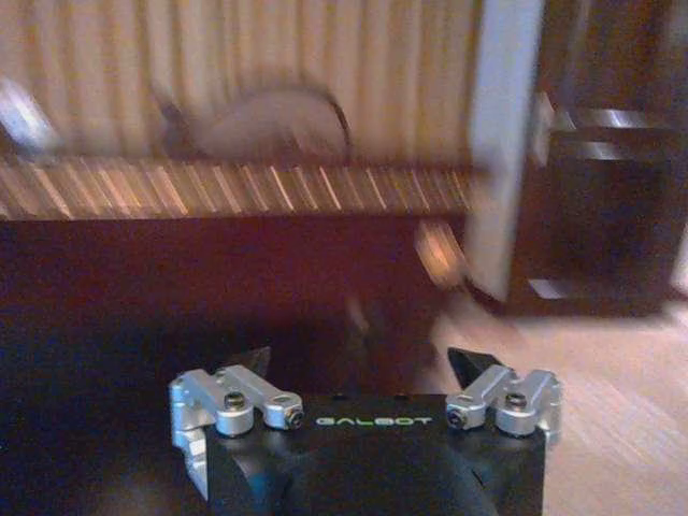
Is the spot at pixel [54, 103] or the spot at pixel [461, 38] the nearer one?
the spot at pixel [54, 103]
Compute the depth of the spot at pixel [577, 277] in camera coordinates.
~6.1 feet
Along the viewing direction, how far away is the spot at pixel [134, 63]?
~5.6 feet
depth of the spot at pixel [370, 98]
~6.6 feet
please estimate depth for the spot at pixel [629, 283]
~6.1 feet
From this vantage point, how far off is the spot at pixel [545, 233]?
~5.8 feet
